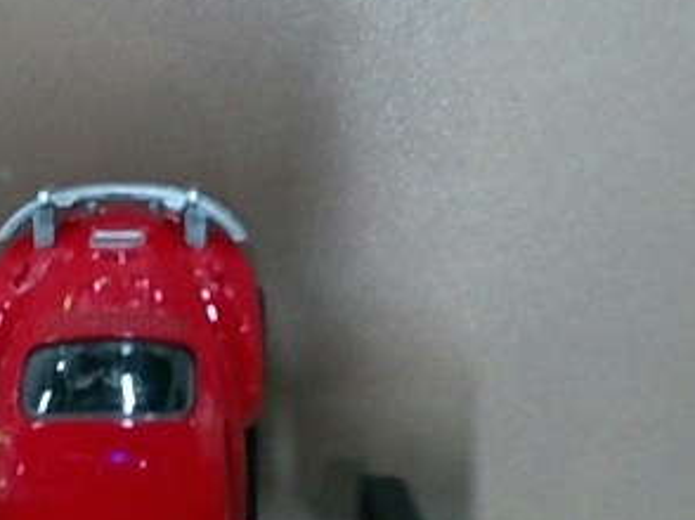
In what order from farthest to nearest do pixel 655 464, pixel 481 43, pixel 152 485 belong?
pixel 655 464
pixel 481 43
pixel 152 485

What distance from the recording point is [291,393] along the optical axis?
0.539ft

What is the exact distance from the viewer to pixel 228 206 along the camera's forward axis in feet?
0.509

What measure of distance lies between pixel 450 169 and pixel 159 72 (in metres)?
0.052

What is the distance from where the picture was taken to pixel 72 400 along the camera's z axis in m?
0.120

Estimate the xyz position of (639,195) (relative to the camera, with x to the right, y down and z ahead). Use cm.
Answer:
(4.9, -1.1, 16.5)

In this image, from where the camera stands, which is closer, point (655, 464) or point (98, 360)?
point (98, 360)

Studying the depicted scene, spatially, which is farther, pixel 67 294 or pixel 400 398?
pixel 400 398

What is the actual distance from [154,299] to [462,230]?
59 mm

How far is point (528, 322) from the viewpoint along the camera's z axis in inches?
6.60

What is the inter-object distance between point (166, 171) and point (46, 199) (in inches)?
0.87

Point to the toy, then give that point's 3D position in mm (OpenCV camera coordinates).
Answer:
(119, 516), at (-30, 33, 118)

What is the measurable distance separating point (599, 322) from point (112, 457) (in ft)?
0.298

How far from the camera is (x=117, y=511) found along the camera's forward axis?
0.387ft

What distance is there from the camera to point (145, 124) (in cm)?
15.0

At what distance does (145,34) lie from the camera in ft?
0.481

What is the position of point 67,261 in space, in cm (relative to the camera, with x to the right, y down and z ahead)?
(-4.1, 0.0, 13.1)

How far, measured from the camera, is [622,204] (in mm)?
165
